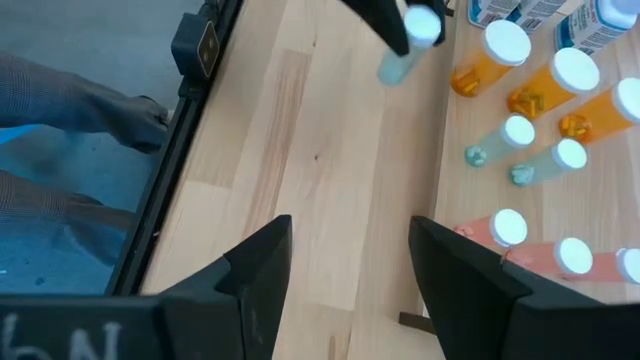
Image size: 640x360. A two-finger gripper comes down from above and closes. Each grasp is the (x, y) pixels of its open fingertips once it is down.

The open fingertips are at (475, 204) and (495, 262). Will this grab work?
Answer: Yes

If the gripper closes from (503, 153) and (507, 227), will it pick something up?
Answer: No

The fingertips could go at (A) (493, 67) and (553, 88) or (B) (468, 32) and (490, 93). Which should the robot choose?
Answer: B

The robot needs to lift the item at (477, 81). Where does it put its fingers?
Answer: [[462, 38], [513, 85]]

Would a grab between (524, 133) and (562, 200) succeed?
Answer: Yes

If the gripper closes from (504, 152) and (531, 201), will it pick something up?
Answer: No

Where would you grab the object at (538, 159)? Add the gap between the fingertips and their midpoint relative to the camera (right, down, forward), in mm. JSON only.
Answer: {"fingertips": [[529, 142], [557, 189]], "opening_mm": 49, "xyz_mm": [207, -14, 295]}

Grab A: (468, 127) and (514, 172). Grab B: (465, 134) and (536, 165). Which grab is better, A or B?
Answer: A

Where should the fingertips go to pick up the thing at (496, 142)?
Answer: [[480, 122], [512, 167]]

